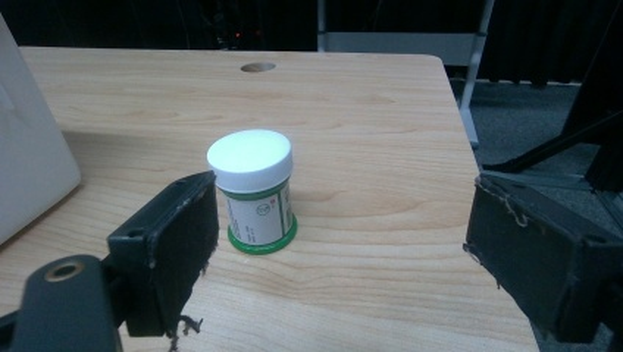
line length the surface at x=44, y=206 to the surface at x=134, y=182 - 2 inches
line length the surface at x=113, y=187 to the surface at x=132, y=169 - 1 inch
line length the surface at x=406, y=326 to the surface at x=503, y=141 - 63 inches
